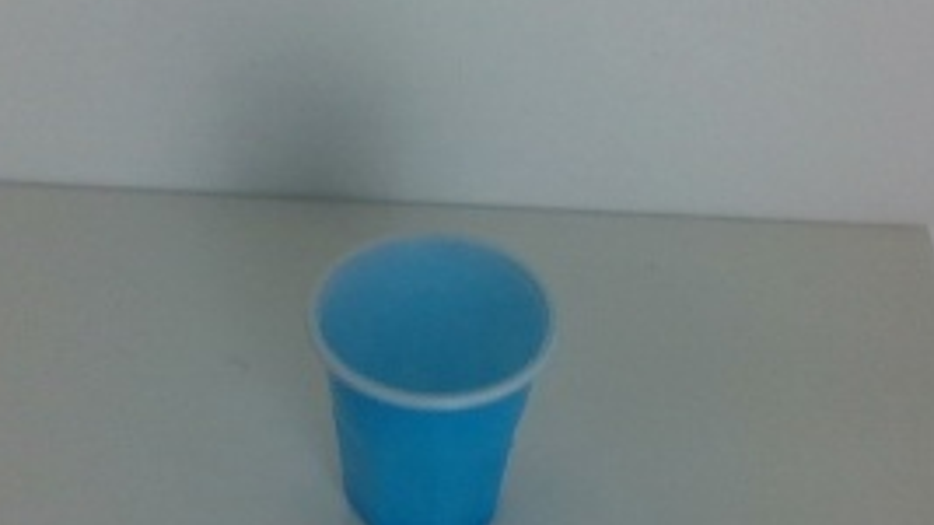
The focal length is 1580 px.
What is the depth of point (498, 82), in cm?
57.5
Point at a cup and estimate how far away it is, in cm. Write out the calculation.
Position in the image: (435, 320)
Edges: (334, 392), (526, 392)
Span in pixels = 526 - 334 = 192 px
Physical span ~ 5.3 cm
Distance = focal length * physical span / span in pixels = 1580 * 5.3 / 192 = 43.6 cm
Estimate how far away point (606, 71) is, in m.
0.571
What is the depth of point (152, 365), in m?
0.545
